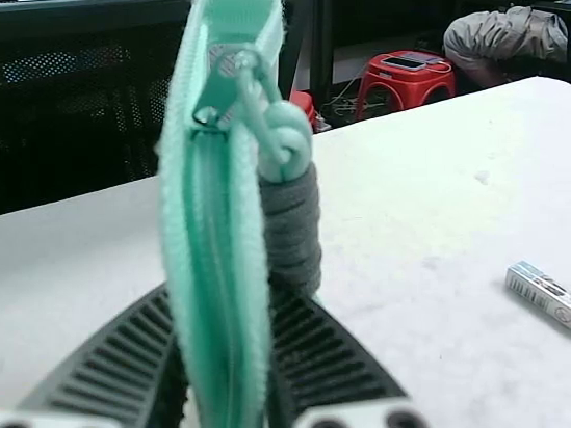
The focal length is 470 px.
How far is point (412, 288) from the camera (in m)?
0.366
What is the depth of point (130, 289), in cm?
35.8
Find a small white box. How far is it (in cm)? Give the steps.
Position in the image: (540, 291)
Opposite edges: (534, 306), (552, 279)
Span in the image = sqrt((552 - 534)**2 + (306 - 279)**2) = 32 px
Real span ~ 2.3 cm
Distance from the camera = focal length * real span / span in the image = 470 * 2.3 / 32 = 33.8 cm
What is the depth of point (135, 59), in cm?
50.2
